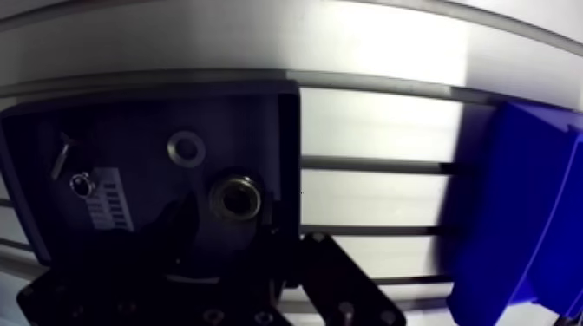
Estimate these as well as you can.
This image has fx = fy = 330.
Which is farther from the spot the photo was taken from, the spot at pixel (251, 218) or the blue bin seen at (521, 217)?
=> The spot at pixel (251, 218)
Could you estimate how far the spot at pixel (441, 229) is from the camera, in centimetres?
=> 22.7 cm
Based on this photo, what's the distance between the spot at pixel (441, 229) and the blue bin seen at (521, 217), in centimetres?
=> 8.0 cm
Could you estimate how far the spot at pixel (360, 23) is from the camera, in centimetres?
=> 16.2 cm
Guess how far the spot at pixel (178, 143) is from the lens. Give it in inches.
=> 7.3 in
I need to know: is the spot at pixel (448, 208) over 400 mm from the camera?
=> Nope
